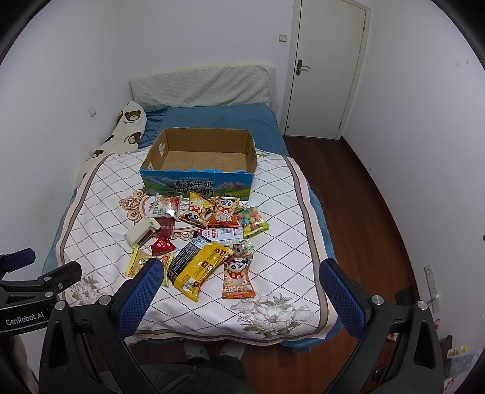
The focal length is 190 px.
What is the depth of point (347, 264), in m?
1.208
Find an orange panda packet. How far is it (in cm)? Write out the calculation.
Location: (223, 215)
Opposite edges: (223, 226), (224, 196)
Size in pixels = sqrt((224 - 223)**2 + (226 - 196)**2) = 30 px
Actual size ~ 9.1 cm
Distance = focal length * actual size / size in pixels = 190 * 9.1 / 30 = 57.6 cm
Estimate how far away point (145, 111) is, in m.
1.612
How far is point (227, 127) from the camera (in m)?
1.471
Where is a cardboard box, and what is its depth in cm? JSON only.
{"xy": [211, 161], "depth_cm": 67.5}
